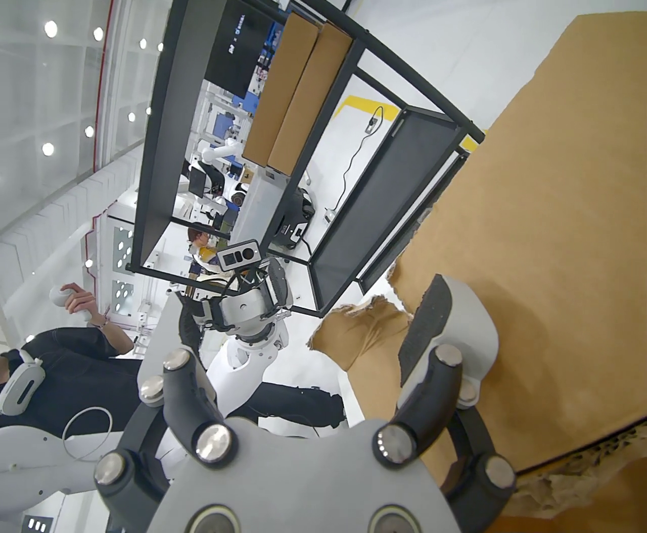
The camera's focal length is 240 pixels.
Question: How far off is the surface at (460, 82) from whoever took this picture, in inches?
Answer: Its depth is about 44.6 in.

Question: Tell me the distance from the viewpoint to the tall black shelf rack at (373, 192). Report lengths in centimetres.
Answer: The camera is 92.7 cm from the tall black shelf rack at (373, 192).

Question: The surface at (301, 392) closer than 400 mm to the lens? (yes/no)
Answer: no

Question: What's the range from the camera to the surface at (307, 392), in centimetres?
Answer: 98.6 cm, roughly.

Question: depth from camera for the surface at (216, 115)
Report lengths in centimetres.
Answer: The depth is 355.5 cm.

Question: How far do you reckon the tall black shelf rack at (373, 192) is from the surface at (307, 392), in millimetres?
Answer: It's about 836 mm.

